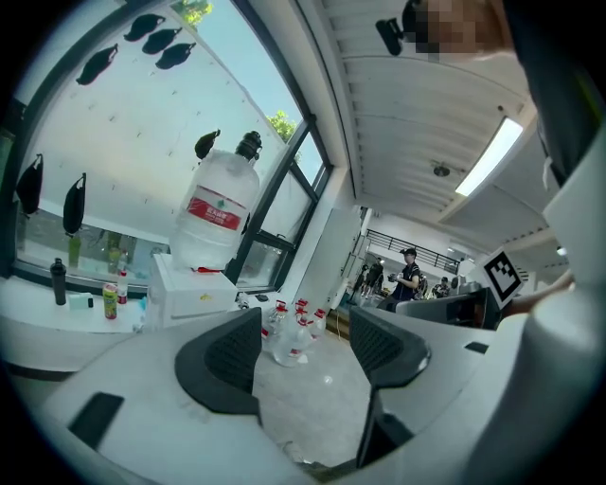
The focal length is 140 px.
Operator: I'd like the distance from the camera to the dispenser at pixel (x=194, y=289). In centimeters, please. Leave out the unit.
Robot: 37.9
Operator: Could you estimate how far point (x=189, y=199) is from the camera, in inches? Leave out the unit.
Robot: 15.4
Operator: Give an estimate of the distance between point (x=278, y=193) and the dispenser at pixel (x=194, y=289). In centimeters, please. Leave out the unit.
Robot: 124.2
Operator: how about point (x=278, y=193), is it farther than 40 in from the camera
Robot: Yes
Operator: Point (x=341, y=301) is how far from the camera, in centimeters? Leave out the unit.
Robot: 309.1
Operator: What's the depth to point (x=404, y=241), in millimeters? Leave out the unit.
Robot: 6716
